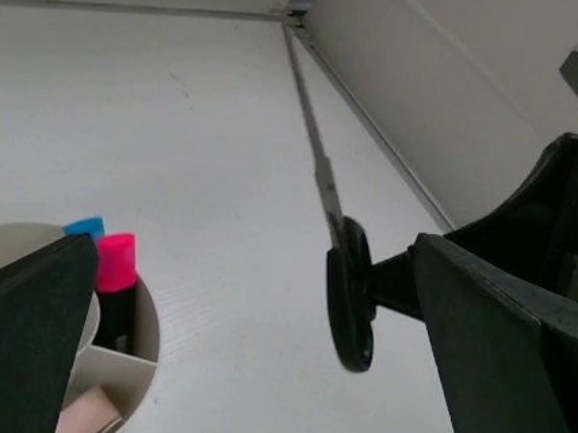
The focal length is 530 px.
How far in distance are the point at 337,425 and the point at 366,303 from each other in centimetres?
26.4

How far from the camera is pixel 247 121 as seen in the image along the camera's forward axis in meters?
0.643

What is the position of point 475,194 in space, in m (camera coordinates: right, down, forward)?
(0.263, -0.032, 0.752)

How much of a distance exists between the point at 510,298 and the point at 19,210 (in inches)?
16.77

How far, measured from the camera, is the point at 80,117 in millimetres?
520

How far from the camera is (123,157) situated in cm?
51.7

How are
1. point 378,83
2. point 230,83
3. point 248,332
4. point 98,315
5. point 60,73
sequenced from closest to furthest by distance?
point 98,315
point 248,332
point 60,73
point 230,83
point 378,83

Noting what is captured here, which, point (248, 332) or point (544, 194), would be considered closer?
point (544, 194)

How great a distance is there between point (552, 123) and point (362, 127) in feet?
0.808

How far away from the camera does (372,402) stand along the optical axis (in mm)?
492

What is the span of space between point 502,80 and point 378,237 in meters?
0.280

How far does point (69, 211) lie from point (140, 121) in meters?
0.145

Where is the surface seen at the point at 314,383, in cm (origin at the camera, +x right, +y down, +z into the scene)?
(2.2, 14.6, 47.3)

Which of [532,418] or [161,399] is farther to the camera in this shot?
[161,399]

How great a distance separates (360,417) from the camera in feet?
1.561

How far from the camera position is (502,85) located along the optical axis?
0.699 metres

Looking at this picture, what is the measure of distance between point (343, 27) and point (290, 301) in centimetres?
54.4

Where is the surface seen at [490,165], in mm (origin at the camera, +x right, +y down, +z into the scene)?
(277, -70, 731)

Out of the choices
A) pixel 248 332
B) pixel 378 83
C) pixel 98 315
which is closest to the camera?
pixel 98 315

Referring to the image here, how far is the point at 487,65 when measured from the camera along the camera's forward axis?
70.8 centimetres

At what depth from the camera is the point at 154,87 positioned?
598 millimetres

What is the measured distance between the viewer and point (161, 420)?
392 mm

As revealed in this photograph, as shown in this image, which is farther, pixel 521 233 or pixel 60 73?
pixel 60 73
